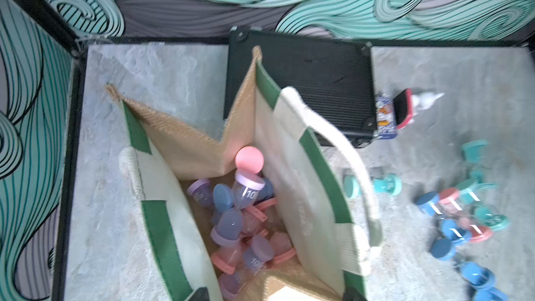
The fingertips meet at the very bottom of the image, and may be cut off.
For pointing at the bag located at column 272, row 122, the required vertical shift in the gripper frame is up.
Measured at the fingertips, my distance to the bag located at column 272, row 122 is 17.8 cm.
